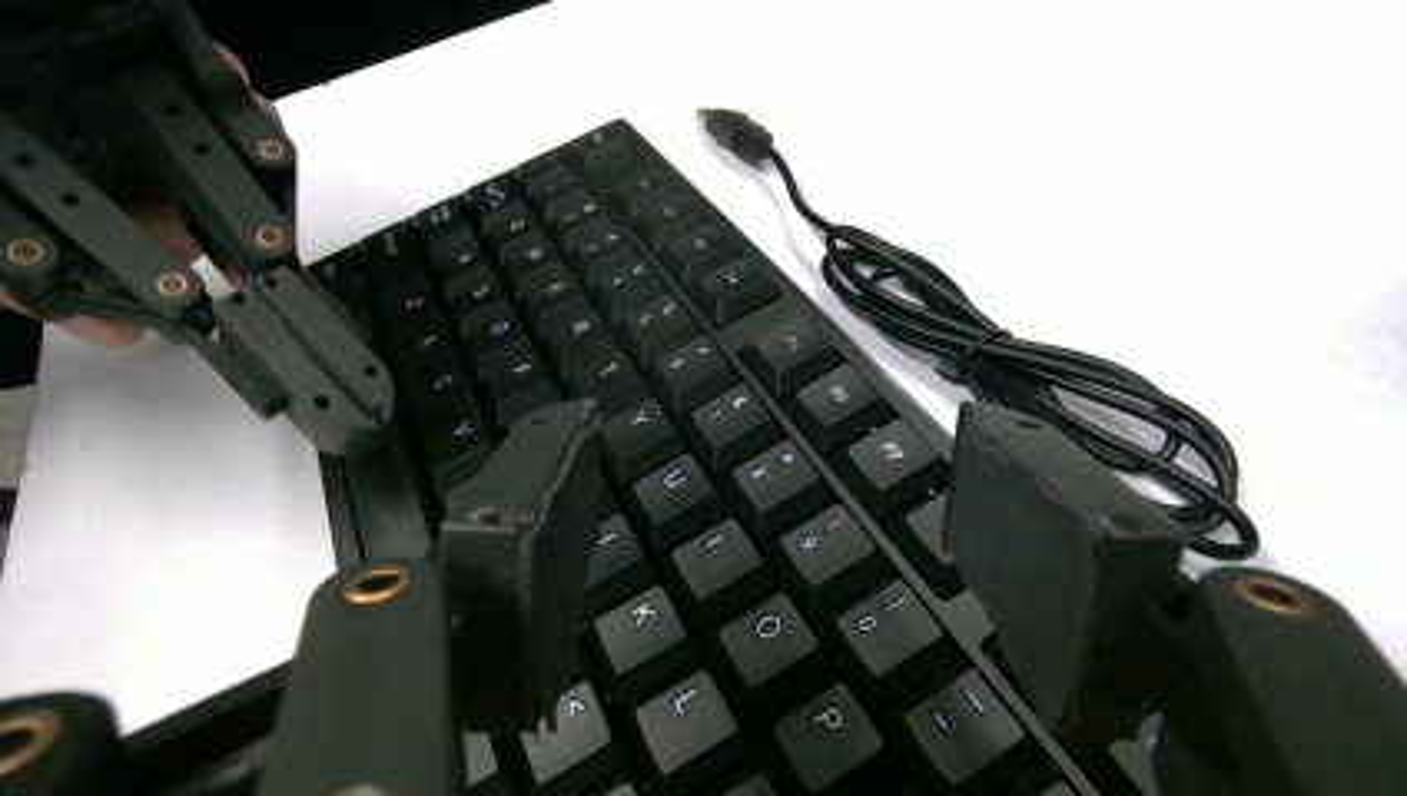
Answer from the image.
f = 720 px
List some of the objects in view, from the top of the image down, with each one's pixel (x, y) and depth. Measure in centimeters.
1. coiled black USB cable: [900, 293]; 20.1 cm
2. black keyboard: [774, 601]; 13.1 cm

